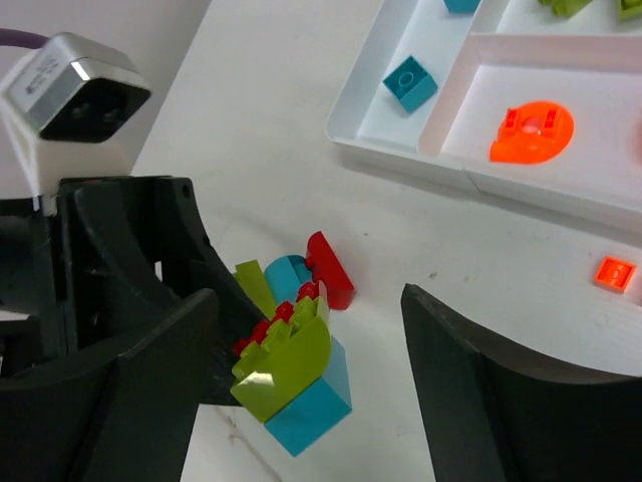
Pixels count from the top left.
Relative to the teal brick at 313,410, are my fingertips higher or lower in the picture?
higher
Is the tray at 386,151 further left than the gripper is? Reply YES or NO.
NO
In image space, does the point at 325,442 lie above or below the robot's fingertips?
below
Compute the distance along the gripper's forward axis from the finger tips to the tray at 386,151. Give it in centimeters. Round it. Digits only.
16
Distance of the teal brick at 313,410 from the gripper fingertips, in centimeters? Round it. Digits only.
5
